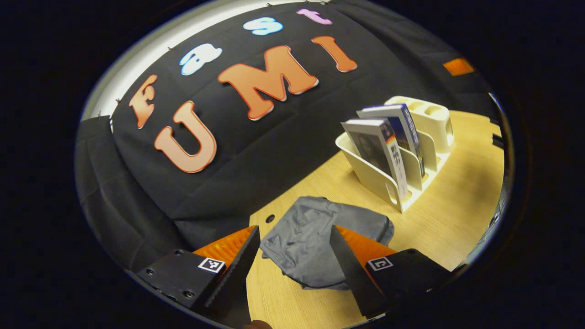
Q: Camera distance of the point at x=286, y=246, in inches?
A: around 15.3 inches
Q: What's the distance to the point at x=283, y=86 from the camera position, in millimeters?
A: around 518 millimeters
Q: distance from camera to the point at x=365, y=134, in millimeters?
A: around 314 millimeters
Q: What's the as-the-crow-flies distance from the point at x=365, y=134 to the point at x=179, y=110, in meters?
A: around 0.714 meters
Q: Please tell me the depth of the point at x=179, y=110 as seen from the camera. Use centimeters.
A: around 45.7 centimeters
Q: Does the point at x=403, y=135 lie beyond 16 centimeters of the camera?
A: yes
